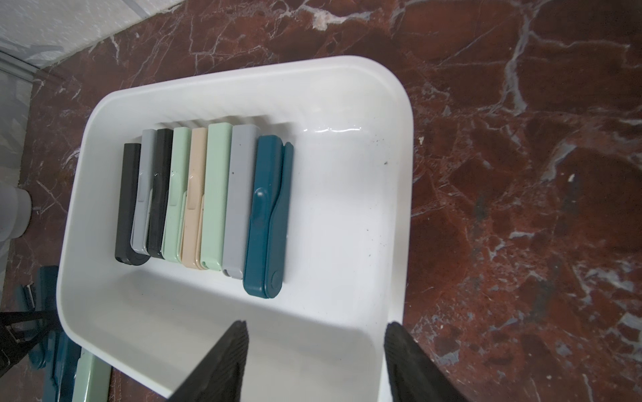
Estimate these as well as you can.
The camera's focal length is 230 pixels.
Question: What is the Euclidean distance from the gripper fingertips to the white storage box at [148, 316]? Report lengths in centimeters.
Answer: That's about 27.7 cm.

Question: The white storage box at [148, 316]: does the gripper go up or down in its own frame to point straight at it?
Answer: Go down.

